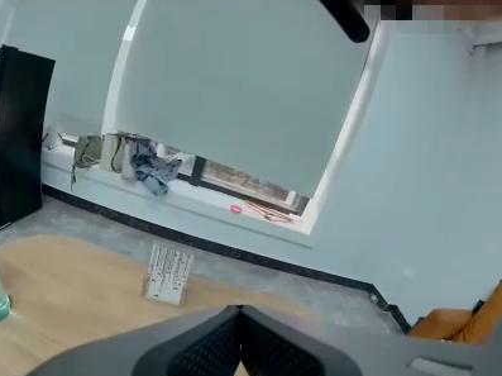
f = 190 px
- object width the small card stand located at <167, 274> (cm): 10
